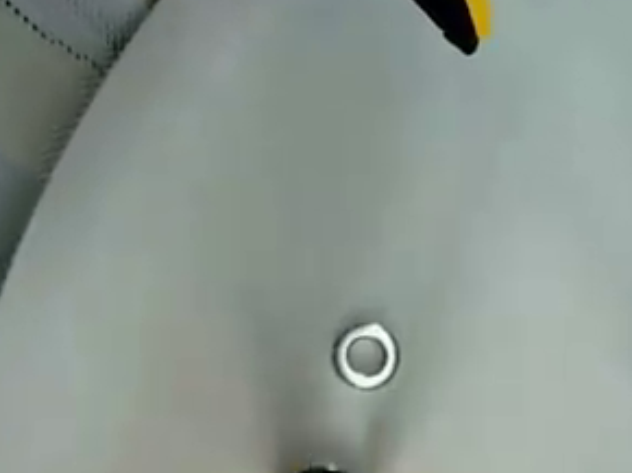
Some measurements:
| width (the small silver washer seen at (369, 332)) | 1.8 cm. |
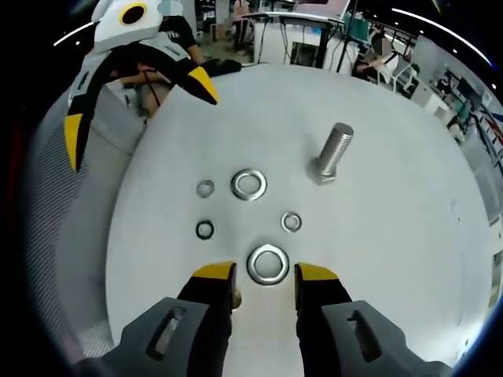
| width (the small washer seen at (291, 215)) | 1.8 cm. |
